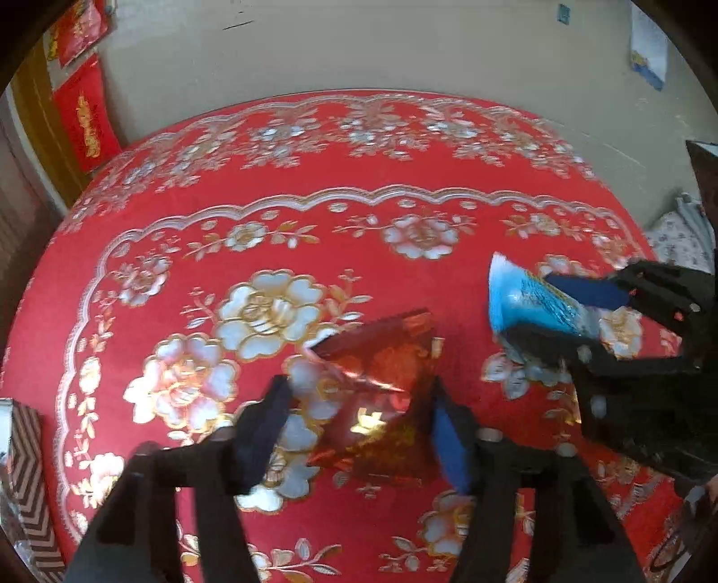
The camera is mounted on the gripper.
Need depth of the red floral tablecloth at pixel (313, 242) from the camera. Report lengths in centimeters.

~17.0 cm

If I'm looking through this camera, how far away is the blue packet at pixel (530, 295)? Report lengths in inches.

~4.6 in

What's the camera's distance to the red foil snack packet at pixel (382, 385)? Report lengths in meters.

~0.101 m

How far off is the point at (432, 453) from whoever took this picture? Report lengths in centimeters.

~10.9 cm

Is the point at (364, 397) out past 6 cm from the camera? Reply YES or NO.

YES

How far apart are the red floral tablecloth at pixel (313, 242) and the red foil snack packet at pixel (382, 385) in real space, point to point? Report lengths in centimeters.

~10.6 cm

